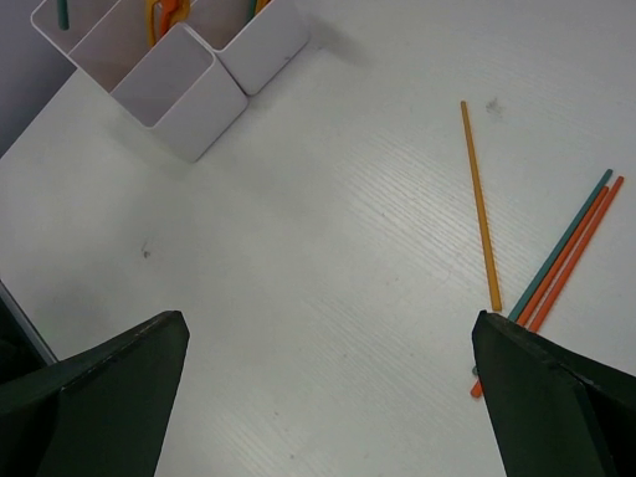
Checking: how far is pixel (x=139, y=452) from the yellow stick at (x=480, y=206)? A rough figure will do. Reply in plain English.

Estimated: 34 cm.

Along the viewing direction, how far away is pixel (x=455, y=109)? A rough figure will do. Reply in plain English.

The depth is 43 cm.

Determine whether pixel (x=173, y=220) is positioned at a distance of less than 100 cm from the camera. Write 1 for yes and 0 for no.

1

How far does the yellow stick at (x=480, y=206) lie from the point of view of this shot? A rough figure will do. Reply in plain English.

Maybe 39 cm.

What distance is there between the counter at (x=343, y=206) and pixel (x=173, y=220)? A rough figure will do. Reply in plain English.

18 cm or so.

Measure pixel (x=504, y=311) to pixel (x=590, y=70), straight line. A rough figure will do. Reply in plain English.

Around 22 cm, point to point.

Is the distance from the camera to the counter at (x=343, y=206) smaller than the distance from the camera to the loose teal stick at (x=567, y=237)? Write 1 for yes and 0 for no.

0

Camera-to-pixel (x=454, y=306) range? A rough figure will do. Reply in plain English.

Approximately 37 cm.

